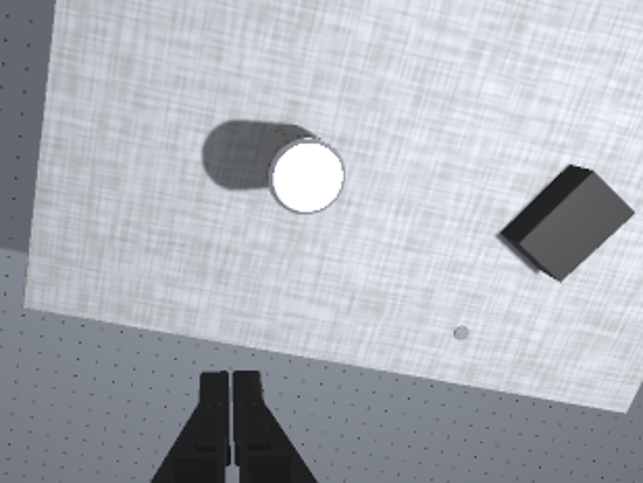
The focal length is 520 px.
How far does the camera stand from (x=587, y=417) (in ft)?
6.310

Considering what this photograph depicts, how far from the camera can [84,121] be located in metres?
0.491

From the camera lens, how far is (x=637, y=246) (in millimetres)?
670

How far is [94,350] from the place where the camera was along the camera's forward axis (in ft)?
4.886

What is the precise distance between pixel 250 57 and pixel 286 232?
189 mm

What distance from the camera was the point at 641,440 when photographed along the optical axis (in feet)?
6.556

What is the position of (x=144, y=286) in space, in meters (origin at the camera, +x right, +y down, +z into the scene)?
(-0.206, 0.051, 0.560)

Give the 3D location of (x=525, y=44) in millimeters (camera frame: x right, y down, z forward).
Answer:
(197, -200, 565)

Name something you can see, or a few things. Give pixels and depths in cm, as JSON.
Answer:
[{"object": "can", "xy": [300, 169], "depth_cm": 43.2}, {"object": "box", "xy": [567, 221], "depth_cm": 59.5}]

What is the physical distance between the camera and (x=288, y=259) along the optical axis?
586 millimetres

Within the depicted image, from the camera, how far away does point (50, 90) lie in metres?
0.475

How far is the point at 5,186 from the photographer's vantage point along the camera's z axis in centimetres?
128.3
